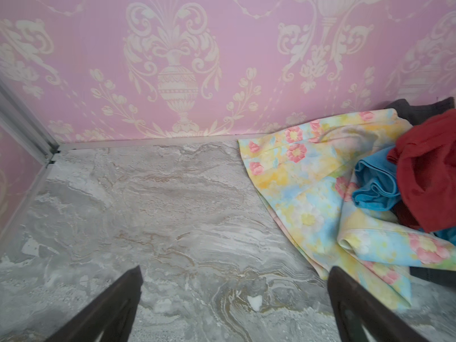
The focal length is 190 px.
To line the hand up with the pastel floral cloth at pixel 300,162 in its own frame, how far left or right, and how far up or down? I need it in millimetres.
Move 142 millimetres to the right and 82 millimetres down.

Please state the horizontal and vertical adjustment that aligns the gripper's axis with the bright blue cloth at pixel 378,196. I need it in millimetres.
The alignment correction needed for the bright blue cloth at pixel 378,196 in the end effector's frame is 229 millimetres to the right and 85 millimetres down.

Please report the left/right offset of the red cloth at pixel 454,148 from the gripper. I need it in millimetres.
Maybe 305 millimetres to the right.

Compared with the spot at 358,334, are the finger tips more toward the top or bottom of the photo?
The finger tips are nearer the top of the photo than the spot at 358,334.

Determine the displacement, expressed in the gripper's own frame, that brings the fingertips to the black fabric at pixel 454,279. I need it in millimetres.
Using the gripper's own axes, the move from the fingertips to the black fabric at pixel 454,279 is 312 millimetres to the right, 165 millimetres down and 110 millimetres forward.

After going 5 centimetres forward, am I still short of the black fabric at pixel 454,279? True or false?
true

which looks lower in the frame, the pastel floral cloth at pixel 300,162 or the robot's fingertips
In the frame, the robot's fingertips appear lower than the pastel floral cloth at pixel 300,162.

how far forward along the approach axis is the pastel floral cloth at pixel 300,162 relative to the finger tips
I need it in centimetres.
30.1 centimetres in the pointing direction.

